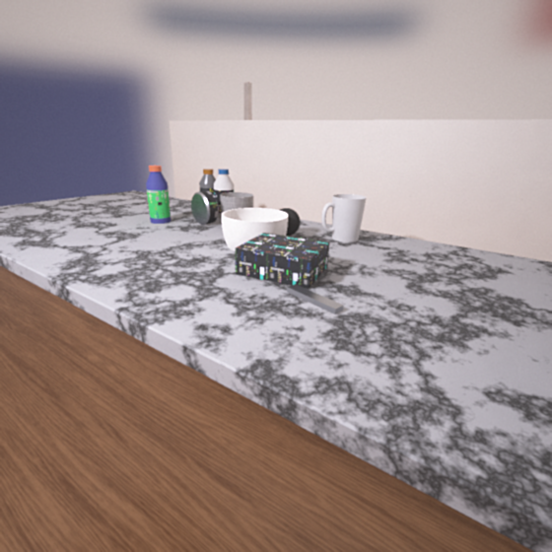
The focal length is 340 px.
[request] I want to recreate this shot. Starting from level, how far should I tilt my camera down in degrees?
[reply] 22
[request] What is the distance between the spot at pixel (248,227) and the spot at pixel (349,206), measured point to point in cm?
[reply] 24.0
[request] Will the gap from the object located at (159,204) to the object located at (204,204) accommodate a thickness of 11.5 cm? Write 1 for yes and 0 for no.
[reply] 0
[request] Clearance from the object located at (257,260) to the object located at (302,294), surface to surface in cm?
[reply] 0.9
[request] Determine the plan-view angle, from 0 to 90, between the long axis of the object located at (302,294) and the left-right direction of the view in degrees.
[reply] 48
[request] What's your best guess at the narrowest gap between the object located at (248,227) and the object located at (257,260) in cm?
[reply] 0.8
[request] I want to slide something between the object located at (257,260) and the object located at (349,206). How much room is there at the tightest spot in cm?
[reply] 16.5
